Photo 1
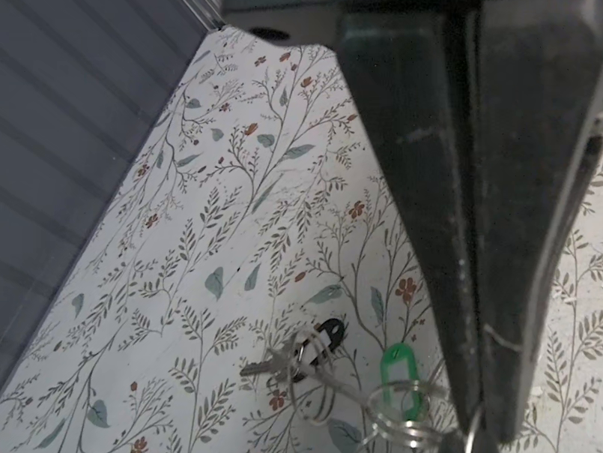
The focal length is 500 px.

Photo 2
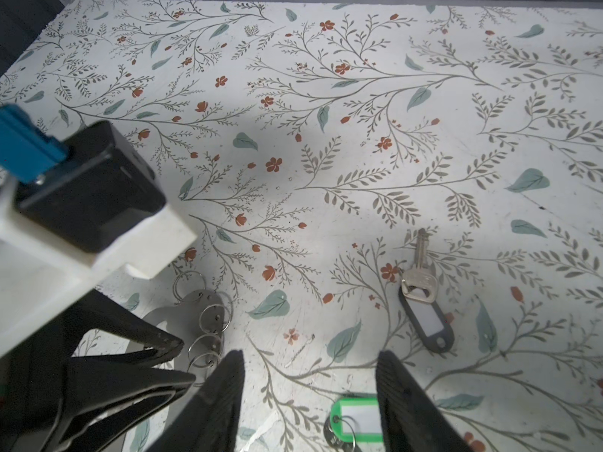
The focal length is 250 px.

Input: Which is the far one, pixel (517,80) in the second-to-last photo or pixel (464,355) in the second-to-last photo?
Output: Of the two, pixel (517,80) in the second-to-last photo and pixel (464,355) in the second-to-last photo, the farther is pixel (464,355) in the second-to-last photo.
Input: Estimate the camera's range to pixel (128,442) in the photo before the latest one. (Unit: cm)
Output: From the lens, pixel (128,442) in the photo before the latest one is about 43.1 cm away.
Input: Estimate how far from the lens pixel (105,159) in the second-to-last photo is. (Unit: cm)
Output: The depth of pixel (105,159) in the second-to-last photo is 69.8 cm.
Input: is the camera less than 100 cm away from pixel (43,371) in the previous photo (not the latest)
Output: yep
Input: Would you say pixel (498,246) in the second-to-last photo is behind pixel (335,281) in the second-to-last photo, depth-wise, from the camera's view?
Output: nope
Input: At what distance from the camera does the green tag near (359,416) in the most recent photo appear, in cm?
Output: The range from the camera to the green tag near (359,416) in the most recent photo is 16.5 cm.
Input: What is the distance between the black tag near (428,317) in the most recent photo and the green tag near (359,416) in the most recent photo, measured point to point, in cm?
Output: The Euclidean distance from the black tag near (428,317) in the most recent photo to the green tag near (359,416) in the most recent photo measures 7.6 cm.
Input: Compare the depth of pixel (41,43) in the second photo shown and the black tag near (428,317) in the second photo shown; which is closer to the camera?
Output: The nearer to the camera, of pixel (41,43) in the second photo shown and the black tag near (428,317) in the second photo shown, is the black tag near (428,317) in the second photo shown.
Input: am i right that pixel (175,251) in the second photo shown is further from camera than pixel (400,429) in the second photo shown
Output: yep
